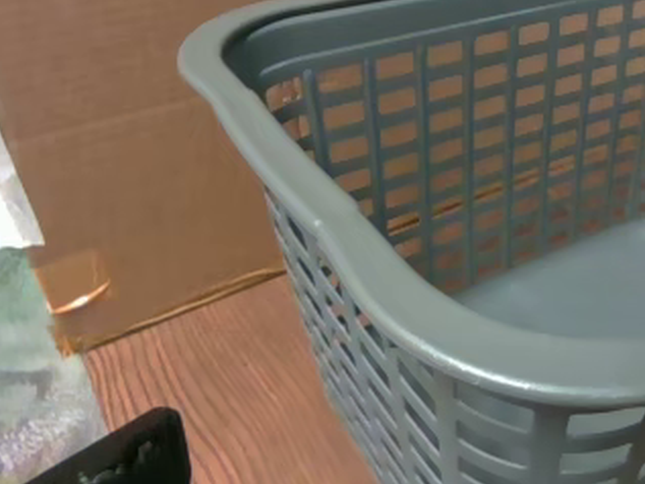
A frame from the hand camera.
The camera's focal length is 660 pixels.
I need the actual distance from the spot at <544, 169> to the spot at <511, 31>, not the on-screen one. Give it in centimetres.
12 centimetres.
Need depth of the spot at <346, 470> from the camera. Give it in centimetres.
44 centimetres.
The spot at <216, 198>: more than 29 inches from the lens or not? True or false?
False.
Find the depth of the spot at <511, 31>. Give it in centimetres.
41 centimetres.
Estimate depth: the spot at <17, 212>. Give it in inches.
19 inches.
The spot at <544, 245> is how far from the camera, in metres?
0.53 metres.
